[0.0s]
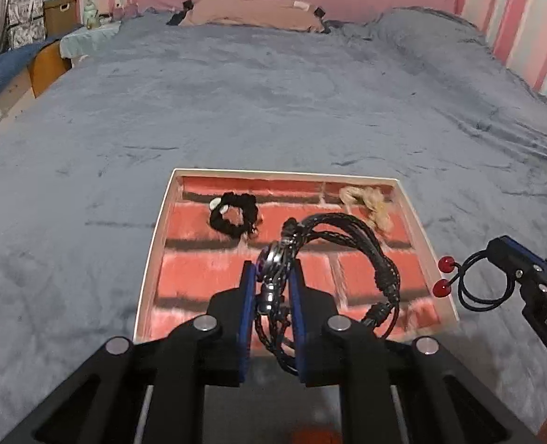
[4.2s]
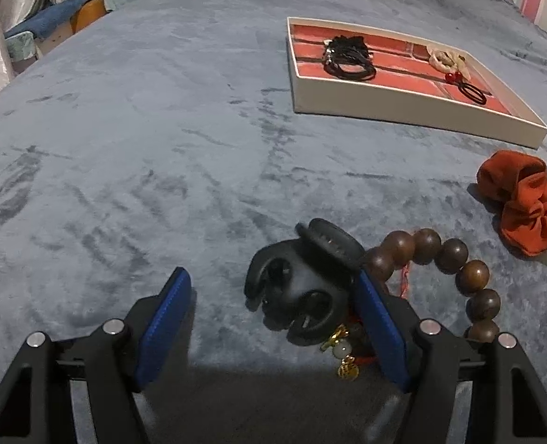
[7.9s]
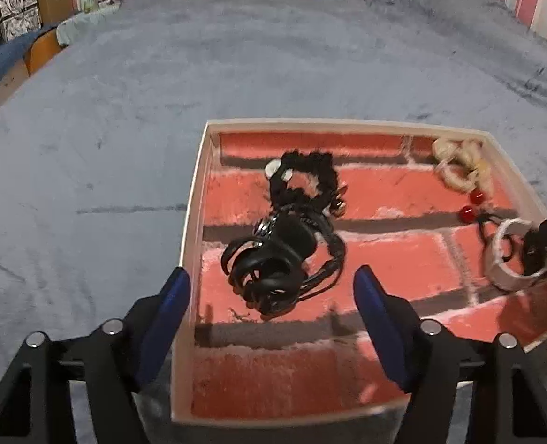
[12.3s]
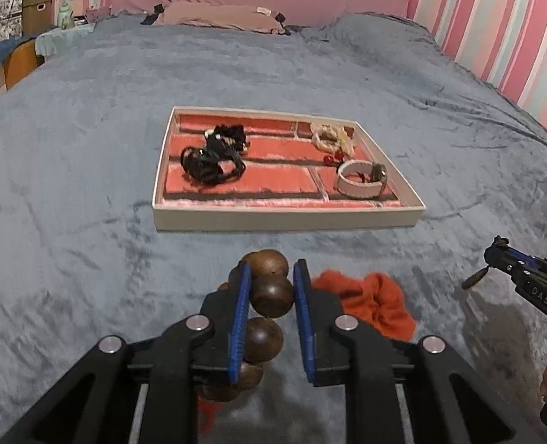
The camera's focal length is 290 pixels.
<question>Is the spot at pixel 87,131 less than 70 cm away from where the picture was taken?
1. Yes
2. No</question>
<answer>1</answer>
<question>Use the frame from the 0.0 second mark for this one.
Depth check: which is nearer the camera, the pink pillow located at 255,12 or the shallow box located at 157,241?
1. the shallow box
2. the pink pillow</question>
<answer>1</answer>
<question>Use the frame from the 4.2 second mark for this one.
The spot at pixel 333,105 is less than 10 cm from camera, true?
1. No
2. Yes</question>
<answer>1</answer>
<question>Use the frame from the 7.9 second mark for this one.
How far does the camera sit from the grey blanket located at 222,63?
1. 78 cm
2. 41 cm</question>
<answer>2</answer>
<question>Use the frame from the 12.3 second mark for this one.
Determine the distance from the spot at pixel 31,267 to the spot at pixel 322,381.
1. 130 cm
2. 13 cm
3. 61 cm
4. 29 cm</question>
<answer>4</answer>
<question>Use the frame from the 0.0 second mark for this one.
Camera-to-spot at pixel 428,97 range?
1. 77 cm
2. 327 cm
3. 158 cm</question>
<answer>1</answer>
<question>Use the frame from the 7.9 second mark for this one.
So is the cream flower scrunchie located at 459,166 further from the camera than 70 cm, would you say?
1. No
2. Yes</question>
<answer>1</answer>
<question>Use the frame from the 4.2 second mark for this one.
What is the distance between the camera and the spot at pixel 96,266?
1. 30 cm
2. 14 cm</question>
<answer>2</answer>
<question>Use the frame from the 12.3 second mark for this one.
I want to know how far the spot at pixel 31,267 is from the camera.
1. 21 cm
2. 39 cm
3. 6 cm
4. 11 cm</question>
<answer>1</answer>
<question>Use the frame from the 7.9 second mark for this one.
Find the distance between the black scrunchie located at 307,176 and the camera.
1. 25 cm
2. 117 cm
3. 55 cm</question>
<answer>1</answer>
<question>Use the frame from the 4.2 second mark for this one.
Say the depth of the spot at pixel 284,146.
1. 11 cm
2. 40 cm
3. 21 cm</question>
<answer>3</answer>
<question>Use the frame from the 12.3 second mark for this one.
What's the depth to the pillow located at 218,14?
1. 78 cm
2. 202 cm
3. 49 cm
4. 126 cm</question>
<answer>4</answer>
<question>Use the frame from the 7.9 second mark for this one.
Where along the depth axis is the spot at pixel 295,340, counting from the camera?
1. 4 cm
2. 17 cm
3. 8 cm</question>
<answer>2</answer>
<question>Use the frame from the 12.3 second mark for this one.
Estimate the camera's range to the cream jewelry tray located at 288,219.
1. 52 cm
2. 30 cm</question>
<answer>2</answer>
